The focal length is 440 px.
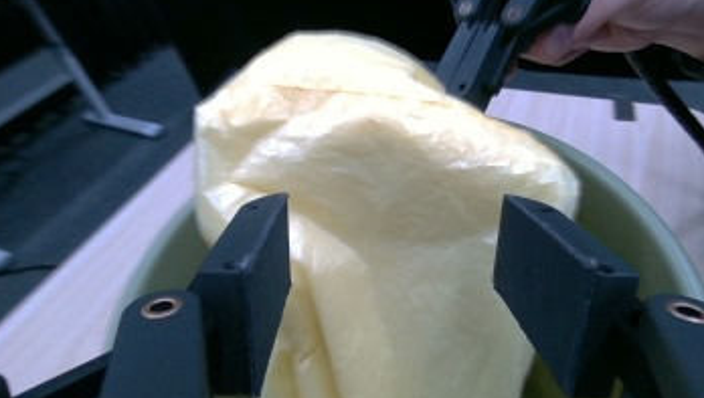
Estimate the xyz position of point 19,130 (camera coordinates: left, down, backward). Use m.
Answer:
(1.623, -0.336, -2.139)

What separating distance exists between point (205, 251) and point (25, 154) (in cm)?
230.0

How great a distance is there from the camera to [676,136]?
46.6 centimetres

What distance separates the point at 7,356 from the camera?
415 mm

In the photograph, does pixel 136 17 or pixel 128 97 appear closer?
pixel 128 97

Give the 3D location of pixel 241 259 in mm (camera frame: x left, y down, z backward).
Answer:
(19, 10, -74)

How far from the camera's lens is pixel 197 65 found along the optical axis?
168.6cm

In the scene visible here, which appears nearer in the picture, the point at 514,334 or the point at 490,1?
the point at 514,334

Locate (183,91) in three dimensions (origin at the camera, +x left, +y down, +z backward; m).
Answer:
(0.834, -0.530, -2.171)

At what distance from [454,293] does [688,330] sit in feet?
0.323

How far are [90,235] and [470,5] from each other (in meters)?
1.691

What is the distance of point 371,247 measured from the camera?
0.162m

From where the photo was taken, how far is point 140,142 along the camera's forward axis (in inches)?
75.44

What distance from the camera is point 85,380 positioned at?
63mm

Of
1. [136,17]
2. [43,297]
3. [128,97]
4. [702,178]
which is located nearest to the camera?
[702,178]

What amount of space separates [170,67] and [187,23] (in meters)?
0.923

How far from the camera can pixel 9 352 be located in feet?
1.368

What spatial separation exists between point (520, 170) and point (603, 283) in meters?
0.077

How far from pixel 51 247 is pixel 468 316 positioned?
1773mm

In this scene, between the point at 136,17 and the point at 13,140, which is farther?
the point at 136,17

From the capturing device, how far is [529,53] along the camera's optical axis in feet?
0.666

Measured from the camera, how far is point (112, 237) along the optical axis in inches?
19.91

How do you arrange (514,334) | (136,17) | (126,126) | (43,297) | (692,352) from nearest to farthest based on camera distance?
1. (692,352)
2. (514,334)
3. (43,297)
4. (126,126)
5. (136,17)
